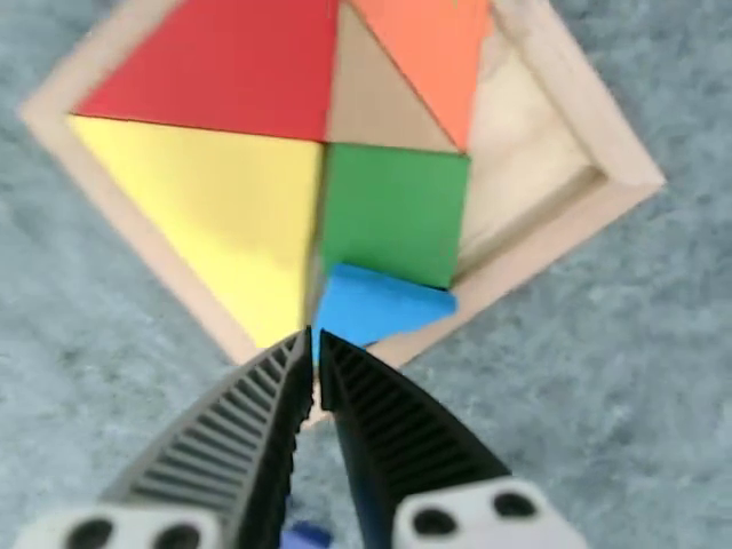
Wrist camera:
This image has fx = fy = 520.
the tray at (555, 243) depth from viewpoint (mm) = 141
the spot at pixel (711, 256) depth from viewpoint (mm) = 143
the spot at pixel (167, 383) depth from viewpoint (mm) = 168
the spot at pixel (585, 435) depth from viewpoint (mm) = 160
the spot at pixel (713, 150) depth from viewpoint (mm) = 136
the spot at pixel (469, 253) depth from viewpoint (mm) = 146
